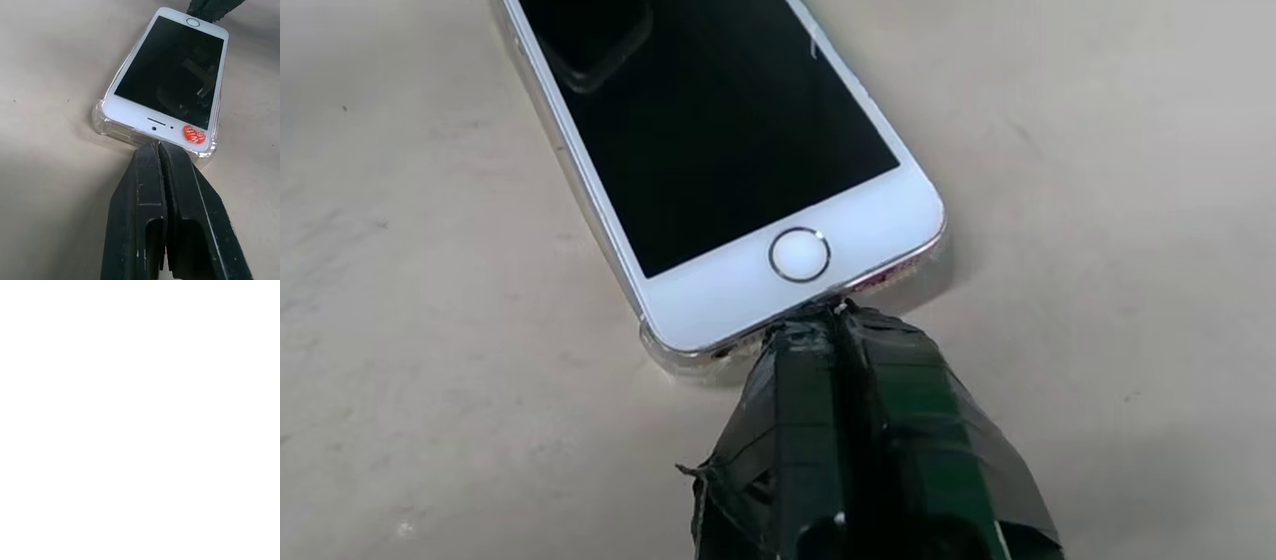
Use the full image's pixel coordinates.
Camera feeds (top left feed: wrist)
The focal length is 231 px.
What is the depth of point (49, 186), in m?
0.090
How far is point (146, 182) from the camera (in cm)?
6.6
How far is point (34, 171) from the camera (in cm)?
9.3
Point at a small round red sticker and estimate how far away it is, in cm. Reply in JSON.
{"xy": [195, 134], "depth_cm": 11.0}
